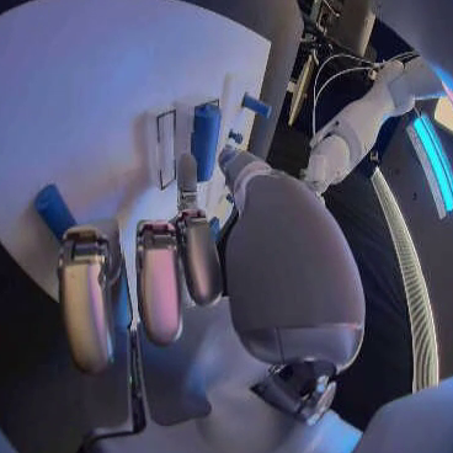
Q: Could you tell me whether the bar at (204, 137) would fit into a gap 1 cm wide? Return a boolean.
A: False
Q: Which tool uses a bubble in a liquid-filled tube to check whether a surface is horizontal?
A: A spirit level
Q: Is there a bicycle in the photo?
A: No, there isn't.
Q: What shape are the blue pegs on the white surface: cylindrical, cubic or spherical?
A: Cylindrical
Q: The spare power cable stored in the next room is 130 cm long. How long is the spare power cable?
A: The spare power cable is 130 cm long.
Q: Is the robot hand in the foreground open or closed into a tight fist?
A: The hand is open, with its fingers extended.
